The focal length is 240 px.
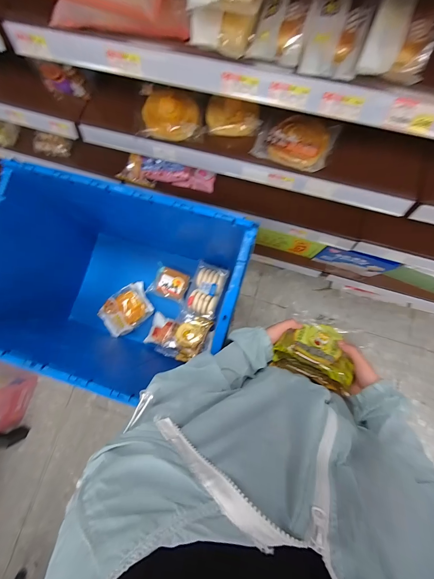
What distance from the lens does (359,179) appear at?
0.65m

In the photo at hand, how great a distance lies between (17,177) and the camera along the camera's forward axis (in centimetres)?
56.7

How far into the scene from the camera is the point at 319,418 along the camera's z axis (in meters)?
0.25

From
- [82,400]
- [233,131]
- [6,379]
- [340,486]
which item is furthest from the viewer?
[82,400]

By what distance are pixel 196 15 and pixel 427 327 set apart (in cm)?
158.0

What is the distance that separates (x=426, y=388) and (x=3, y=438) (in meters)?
2.29

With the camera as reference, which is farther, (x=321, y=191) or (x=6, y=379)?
(x=6, y=379)

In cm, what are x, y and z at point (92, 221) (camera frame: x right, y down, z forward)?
(-43.2, -23.8, 82.5)

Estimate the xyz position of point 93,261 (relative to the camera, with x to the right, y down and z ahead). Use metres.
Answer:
(-0.461, -0.106, 0.885)

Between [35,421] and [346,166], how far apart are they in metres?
1.87

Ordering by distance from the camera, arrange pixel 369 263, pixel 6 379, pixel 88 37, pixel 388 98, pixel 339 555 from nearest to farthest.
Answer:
pixel 339 555 < pixel 388 98 < pixel 88 37 < pixel 369 263 < pixel 6 379

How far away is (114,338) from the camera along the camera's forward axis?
2.668 ft

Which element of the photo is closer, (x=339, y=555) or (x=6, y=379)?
(x=339, y=555)

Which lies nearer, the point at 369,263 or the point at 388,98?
the point at 388,98

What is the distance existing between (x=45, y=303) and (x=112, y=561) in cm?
82.5

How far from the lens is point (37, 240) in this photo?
688mm

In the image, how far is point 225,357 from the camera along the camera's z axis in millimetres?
432

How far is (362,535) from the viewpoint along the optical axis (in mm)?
165

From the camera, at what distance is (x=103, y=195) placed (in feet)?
2.64

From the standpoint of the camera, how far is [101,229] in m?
0.87

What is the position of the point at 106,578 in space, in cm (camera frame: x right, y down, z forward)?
(-6.1, 16.1, 13.2)

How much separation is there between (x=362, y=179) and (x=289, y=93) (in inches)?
14.80

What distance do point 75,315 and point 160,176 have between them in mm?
613
